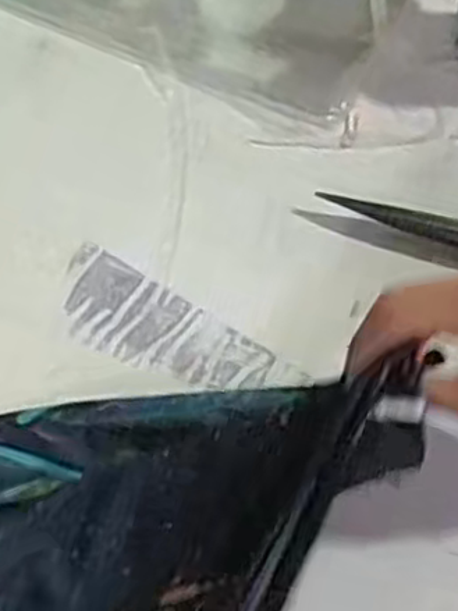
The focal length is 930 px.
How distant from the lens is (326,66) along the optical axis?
65.2 centimetres

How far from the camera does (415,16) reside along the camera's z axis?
2.178ft

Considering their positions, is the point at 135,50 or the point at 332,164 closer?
the point at 332,164

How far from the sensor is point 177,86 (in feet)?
2.153

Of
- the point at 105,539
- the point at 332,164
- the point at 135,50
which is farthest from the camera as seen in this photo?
the point at 135,50

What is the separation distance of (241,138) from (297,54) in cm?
7.5

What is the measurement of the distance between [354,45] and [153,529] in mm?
371

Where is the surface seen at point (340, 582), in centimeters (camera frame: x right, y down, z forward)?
(5.9, 14.7, 48.6)

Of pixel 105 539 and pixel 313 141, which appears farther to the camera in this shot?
pixel 313 141

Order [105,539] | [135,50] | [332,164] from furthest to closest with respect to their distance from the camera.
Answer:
[135,50] → [332,164] → [105,539]

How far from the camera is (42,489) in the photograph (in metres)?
0.524

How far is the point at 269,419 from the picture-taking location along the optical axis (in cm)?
47.3

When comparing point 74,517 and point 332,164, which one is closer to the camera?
point 74,517

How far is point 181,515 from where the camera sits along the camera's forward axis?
1.571ft

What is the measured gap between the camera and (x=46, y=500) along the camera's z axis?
20.41 inches

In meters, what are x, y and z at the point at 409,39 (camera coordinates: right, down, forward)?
(0.130, -0.191, 0.658)

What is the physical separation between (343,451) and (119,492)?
14.9 cm

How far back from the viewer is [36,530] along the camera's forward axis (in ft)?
1.653

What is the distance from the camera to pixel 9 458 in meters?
0.543

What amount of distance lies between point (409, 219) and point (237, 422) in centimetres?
18.0

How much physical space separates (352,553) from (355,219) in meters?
0.212

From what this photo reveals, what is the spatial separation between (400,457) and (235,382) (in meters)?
0.170

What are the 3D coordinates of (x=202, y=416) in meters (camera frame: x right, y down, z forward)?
(-0.013, 0.060, 0.502)
